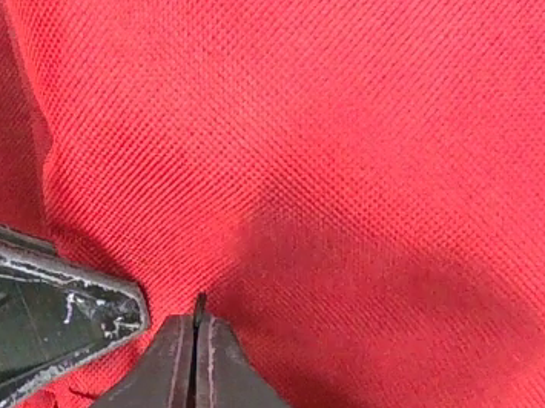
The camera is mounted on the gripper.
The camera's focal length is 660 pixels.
| the point at (527, 227) depth (from camera) | 15 centimetres |
| camera depth of the point at (146, 125) | 14 centimetres |
| the point at (103, 83) range from camera | 14 centimetres |
| depth at the point at (375, 341) | 16 centimetres |
| distance from camera to the point at (320, 275) | 15 centimetres |
| viewer distance to the point at (66, 206) | 15 centimetres |
